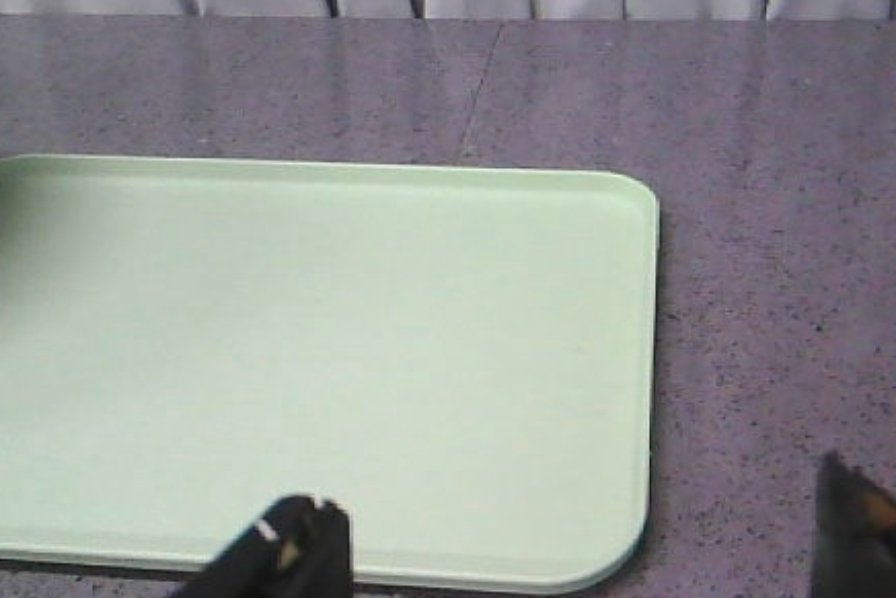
Q1. How far left/right must the TCP travel to sit in line with the tray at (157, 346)?
A1. left: 7.0 inches

Q2. find the forward offset of the tray from the fingertips along the gripper's axis
A2. 11.9 inches

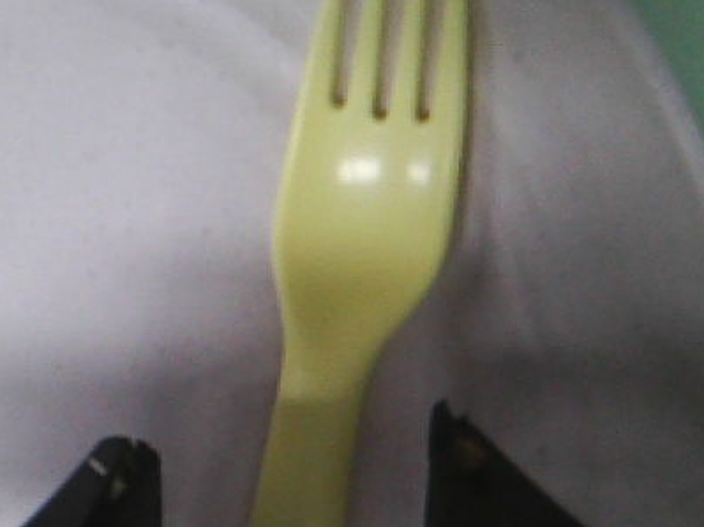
Q3. How far left/right must the TCP travel to sit in line with the plate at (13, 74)?
A3. left: 1.7 inches

Q4. find the forward offset of the fork from the fingertips along the gripper's axis
A4. 0.8 inches

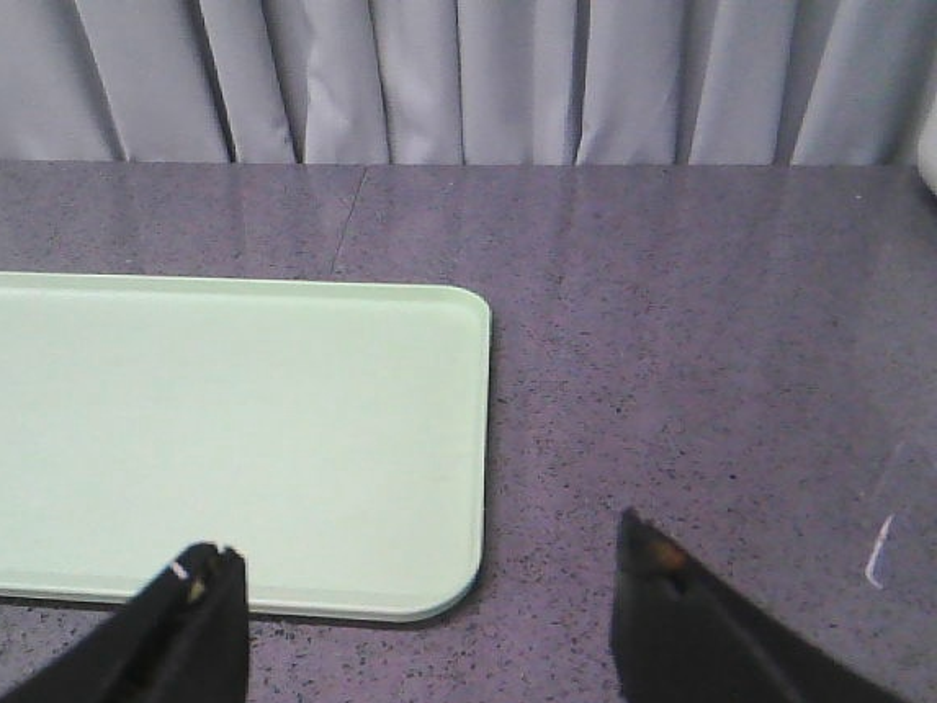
Q5. How far left/right must the TCP travel to sit in line with the tray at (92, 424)?
A5. left: 7.0 inches

Q6. find the forward offset of the tray from the fingertips along the gripper's axis
A6. 11.9 inches

